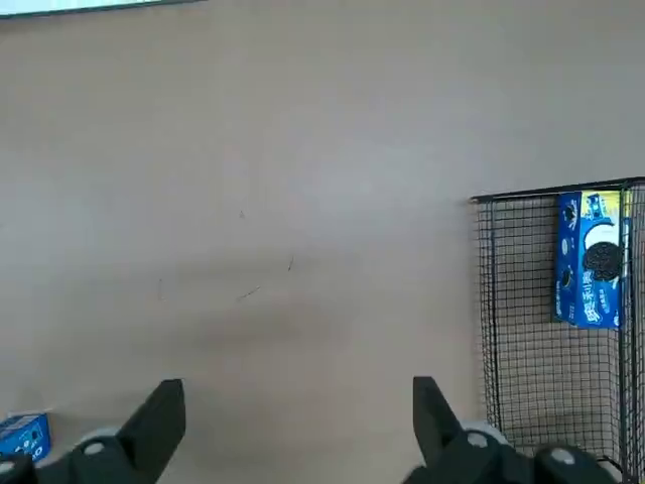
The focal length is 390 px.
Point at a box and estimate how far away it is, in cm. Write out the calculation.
Pixel: (590, 256)
Endpoints: (586, 327), (592, 192)
Size in the image = sqrt((592 - 586)**2 + (327 - 192)**2) = 135 px
Real size ~ 17.1 cm
Depth = focal length * real size / size in the image = 390 * 17.1 / 135 = 49.4 cm
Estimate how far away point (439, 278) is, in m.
0.55
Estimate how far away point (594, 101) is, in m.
0.53
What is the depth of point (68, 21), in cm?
53.5
